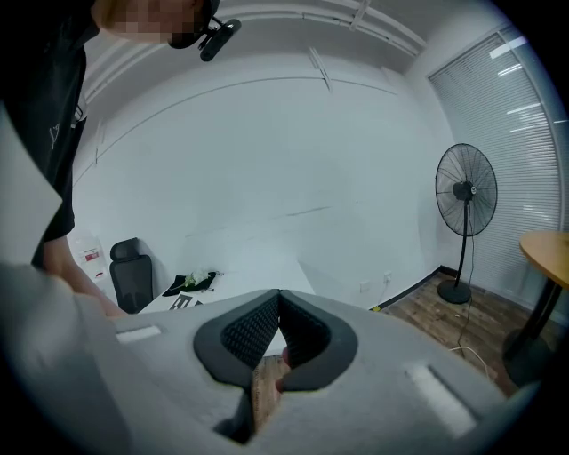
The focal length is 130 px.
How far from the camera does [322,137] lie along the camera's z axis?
810mm

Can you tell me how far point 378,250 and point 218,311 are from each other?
1.201 m

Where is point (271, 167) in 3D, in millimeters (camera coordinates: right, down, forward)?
(-71, -371, 809)

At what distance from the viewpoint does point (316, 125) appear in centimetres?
79.6

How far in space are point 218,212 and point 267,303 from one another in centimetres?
84.5

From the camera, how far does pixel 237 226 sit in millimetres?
834

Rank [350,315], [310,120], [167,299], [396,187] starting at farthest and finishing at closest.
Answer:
[396,187]
[310,120]
[167,299]
[350,315]

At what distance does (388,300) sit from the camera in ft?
3.412

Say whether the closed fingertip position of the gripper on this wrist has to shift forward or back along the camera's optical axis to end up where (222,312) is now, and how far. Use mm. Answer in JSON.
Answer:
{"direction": "back", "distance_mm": 43}

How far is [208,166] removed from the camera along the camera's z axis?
0.772m

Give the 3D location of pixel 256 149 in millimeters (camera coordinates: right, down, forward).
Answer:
(-169, -490, 787)

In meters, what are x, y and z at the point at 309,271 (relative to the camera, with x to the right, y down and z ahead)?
(0.190, 0.321, 0.910)

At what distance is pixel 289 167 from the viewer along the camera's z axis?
2.683 ft

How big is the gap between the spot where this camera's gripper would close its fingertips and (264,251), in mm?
780

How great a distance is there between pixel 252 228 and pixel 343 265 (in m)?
0.702

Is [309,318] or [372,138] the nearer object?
[309,318]

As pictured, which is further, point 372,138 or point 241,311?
point 372,138

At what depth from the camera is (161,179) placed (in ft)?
2.457

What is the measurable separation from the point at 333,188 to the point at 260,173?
490mm

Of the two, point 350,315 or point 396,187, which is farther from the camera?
point 396,187

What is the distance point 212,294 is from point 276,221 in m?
0.563

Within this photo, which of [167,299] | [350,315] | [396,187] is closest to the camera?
[350,315]

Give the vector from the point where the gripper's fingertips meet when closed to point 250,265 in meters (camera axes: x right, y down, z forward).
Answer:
(-0.212, 0.211, 0.765)

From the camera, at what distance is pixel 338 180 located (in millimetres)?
853

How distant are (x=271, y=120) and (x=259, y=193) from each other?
51.5cm

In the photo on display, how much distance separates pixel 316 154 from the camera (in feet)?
2.693

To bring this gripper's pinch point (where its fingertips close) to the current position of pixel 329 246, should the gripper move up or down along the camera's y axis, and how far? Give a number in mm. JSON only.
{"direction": "down", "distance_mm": 90}
